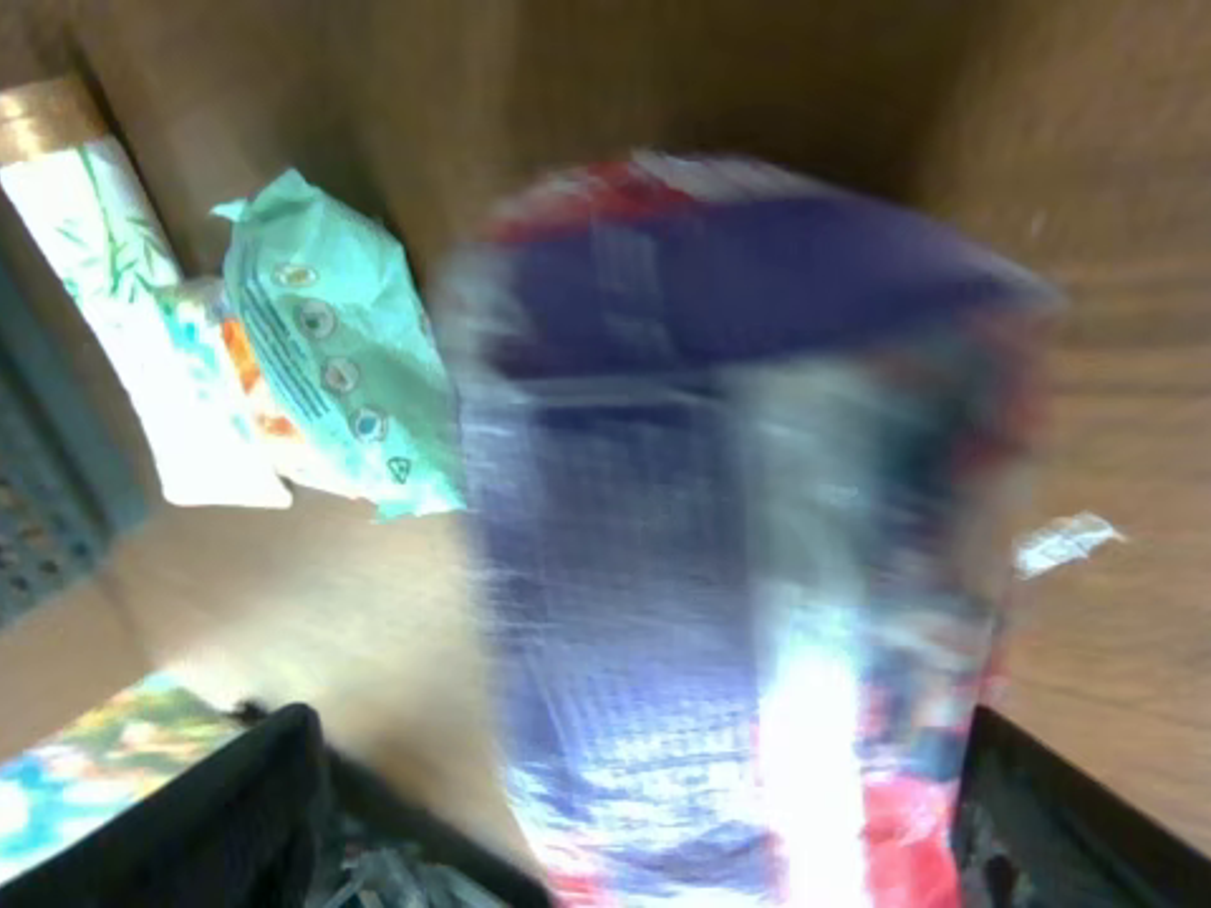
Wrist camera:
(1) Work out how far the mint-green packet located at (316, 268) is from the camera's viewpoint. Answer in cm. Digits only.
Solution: 23.8
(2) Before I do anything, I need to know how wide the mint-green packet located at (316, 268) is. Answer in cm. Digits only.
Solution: 5.4
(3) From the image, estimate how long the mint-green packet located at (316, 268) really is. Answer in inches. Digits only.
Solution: 4.4
